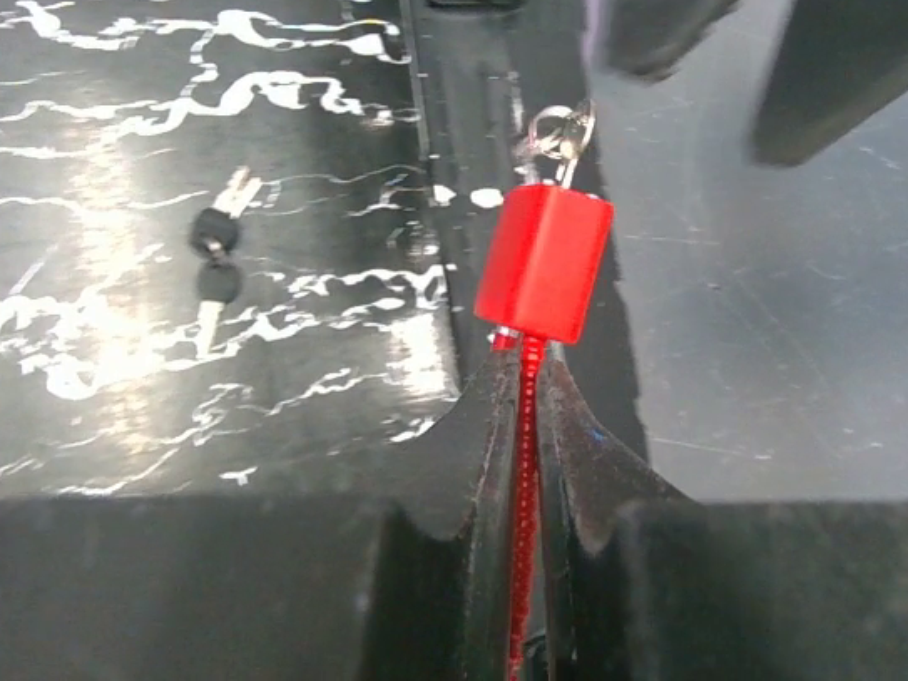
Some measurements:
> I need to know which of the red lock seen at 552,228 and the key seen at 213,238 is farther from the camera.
key
